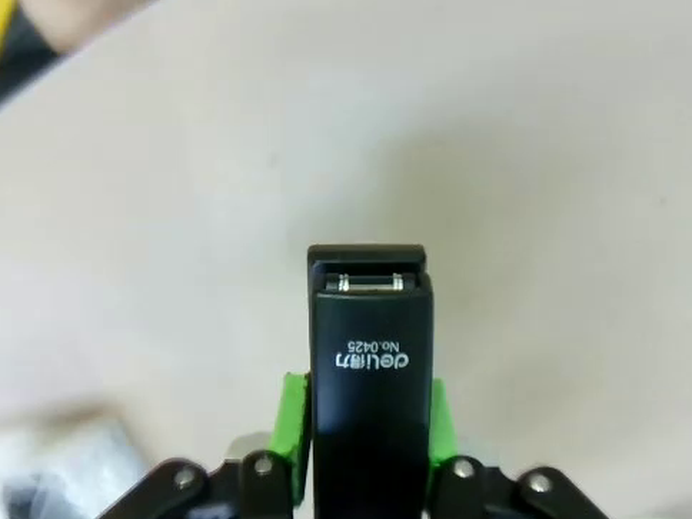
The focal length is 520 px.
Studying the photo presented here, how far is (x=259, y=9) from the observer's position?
217 millimetres

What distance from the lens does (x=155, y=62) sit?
0.234 m

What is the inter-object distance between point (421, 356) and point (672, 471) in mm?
254

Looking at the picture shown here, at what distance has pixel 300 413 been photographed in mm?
124

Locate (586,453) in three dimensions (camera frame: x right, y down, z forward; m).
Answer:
(0.137, 0.109, 0.260)

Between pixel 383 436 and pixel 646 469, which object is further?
pixel 646 469

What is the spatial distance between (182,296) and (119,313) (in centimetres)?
4.9

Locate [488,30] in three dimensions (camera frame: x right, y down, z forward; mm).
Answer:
(62, -97, 203)

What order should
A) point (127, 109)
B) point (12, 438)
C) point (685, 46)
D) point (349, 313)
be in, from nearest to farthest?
point (349, 313) → point (685, 46) → point (127, 109) → point (12, 438)

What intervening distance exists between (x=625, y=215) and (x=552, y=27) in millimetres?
90

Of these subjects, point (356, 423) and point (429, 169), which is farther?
point (429, 169)

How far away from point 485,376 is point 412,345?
16.2 cm

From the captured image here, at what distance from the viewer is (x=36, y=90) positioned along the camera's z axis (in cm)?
25.2

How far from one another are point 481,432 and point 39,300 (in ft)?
0.936

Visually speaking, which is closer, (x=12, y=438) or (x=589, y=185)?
(x=589, y=185)

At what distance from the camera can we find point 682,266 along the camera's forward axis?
21.8 cm

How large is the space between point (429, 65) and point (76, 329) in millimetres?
261

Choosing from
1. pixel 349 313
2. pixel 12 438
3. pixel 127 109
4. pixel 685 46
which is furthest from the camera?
pixel 12 438

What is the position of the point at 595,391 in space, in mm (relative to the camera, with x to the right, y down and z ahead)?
(131, 69, 247)

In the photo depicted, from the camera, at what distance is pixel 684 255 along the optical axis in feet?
0.711

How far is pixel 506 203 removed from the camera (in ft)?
0.742

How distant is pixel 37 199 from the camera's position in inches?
10.86

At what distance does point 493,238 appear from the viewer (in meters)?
0.233
